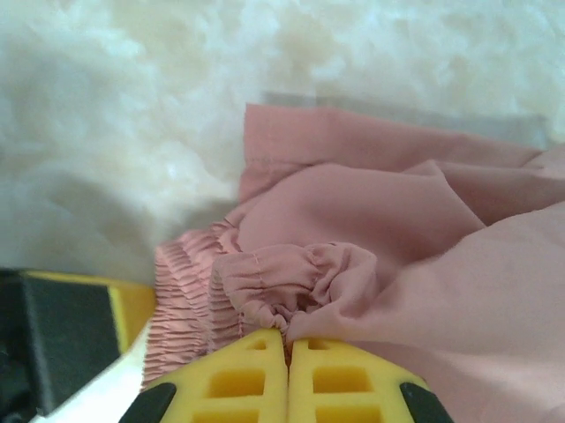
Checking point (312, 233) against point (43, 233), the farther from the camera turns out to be point (43, 233).
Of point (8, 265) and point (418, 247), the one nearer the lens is point (418, 247).
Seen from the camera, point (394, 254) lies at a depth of 16.9cm.
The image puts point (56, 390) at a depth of 14.1cm.
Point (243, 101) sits 22.8cm from the camera.
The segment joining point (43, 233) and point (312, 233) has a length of 16.7cm.
